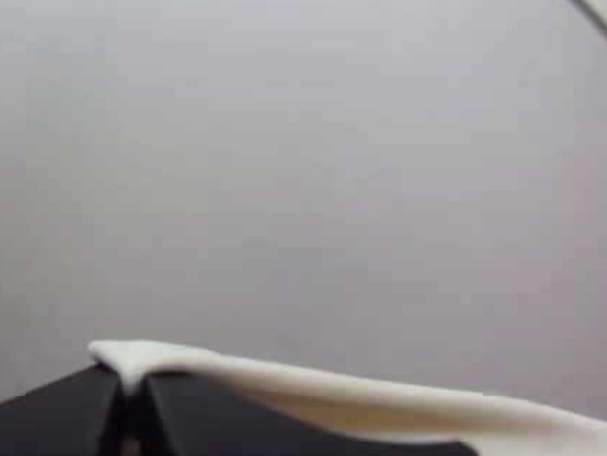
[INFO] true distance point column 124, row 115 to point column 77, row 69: 6.6cm
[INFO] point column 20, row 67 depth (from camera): 39.9cm
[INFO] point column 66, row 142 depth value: 41.4cm
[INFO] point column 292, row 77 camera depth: 49.9cm
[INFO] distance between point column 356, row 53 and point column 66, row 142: 32.5cm
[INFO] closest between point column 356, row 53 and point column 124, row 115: point column 124, row 115
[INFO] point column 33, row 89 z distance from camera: 40.3cm
